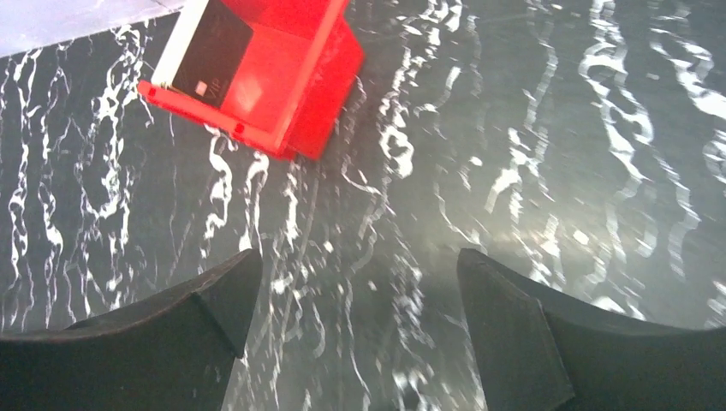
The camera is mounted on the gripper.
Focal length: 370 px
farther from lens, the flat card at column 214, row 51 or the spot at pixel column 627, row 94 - The flat card at column 214, row 51
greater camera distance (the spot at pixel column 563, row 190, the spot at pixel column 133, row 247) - The spot at pixel column 133, row 247
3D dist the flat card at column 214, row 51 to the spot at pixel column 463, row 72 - 21.8 centimeters
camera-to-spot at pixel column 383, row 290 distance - 29.3 centimeters
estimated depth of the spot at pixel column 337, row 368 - 29.6 centimeters
